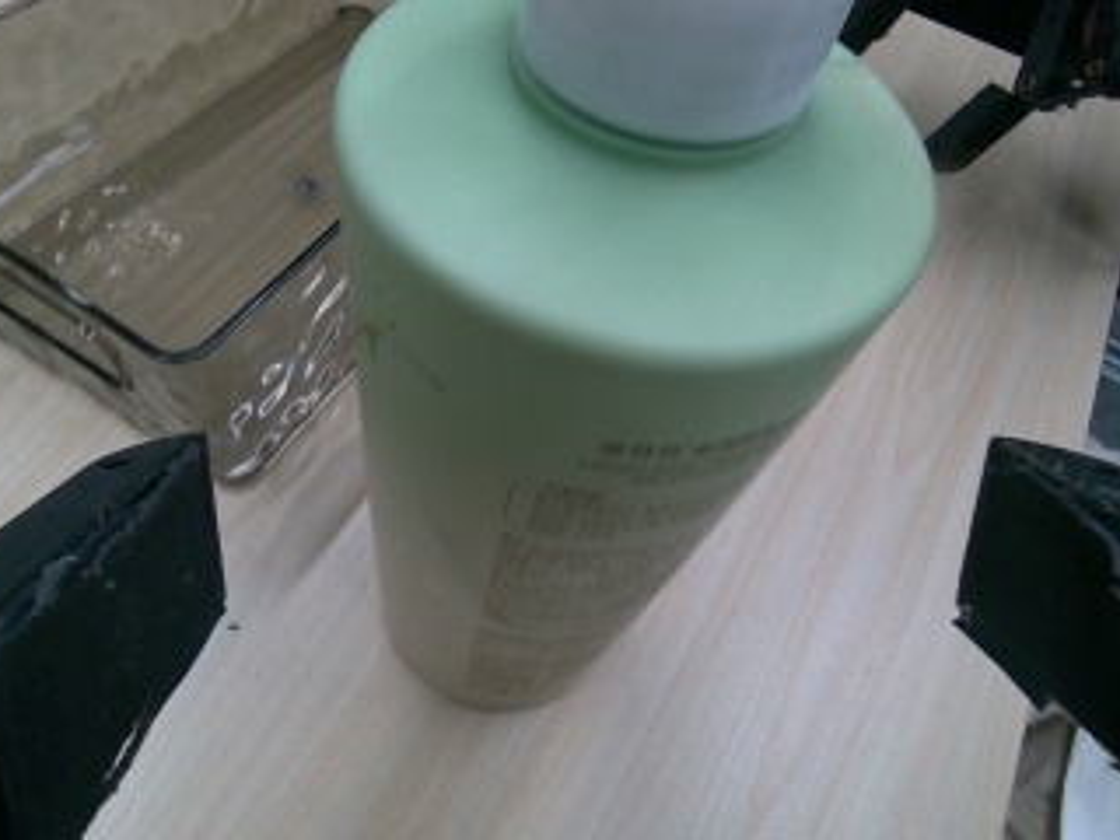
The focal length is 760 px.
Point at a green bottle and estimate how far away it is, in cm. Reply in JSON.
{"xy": [621, 351], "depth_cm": 8.6}
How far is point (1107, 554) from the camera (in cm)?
6.9
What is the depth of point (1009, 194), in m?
0.396
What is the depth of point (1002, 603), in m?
0.082
